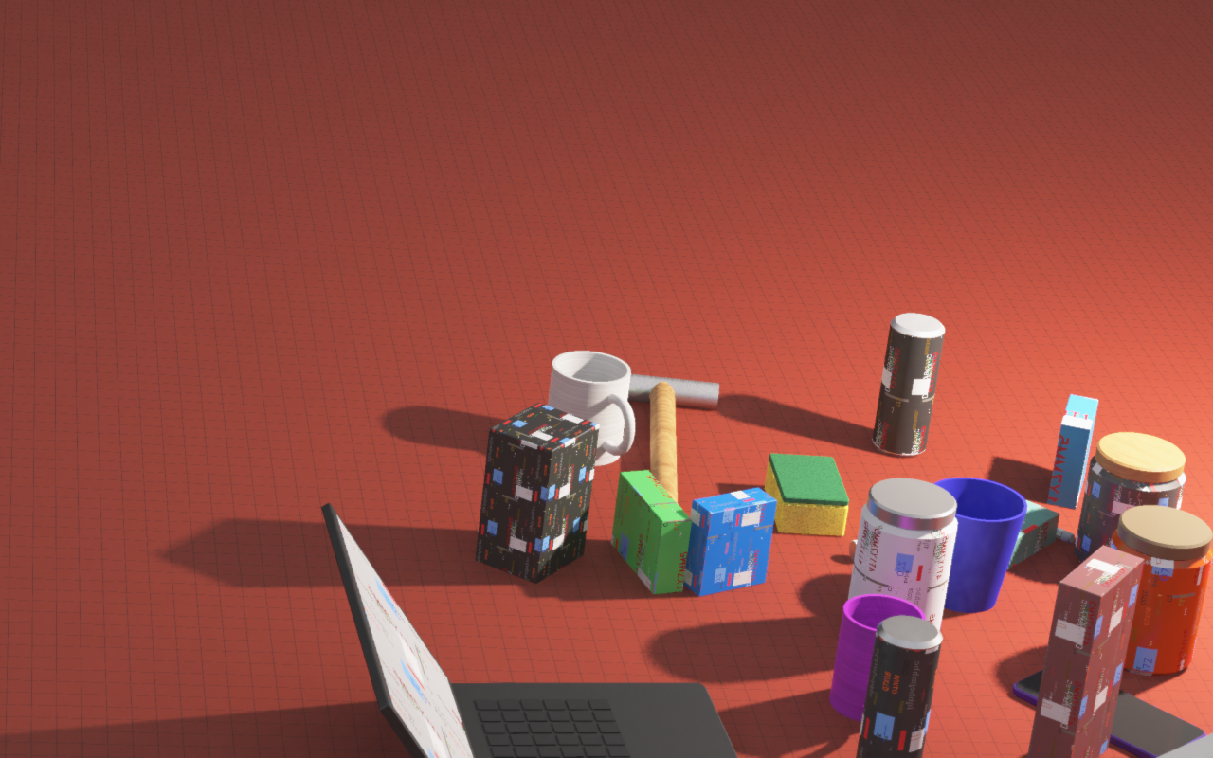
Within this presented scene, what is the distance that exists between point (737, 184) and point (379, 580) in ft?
4.470

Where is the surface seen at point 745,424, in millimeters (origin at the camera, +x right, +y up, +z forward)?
(137, -44, 3497)

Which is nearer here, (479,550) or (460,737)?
(460,737)

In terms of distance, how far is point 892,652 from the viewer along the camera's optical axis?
2820mm

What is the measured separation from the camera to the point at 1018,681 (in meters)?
3.046

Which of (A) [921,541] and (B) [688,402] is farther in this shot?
(B) [688,402]

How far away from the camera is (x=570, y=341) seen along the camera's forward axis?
143.19 inches

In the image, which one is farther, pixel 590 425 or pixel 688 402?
pixel 688 402

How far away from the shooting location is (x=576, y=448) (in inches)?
122.68

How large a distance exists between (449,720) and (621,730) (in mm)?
165

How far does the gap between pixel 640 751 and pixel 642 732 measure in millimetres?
32

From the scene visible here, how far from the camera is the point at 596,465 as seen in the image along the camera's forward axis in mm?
3369

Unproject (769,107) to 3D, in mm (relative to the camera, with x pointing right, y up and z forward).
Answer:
(202, 335, 4379)

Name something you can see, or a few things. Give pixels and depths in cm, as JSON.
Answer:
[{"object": "sponge", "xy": [806, 495], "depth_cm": 327.1}, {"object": "box", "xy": [729, 541], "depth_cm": 313.6}]

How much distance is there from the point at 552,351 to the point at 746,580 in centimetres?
51.8

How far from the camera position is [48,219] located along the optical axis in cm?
378.2

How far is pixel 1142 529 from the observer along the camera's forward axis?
3.071 m

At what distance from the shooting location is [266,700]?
2.887 m
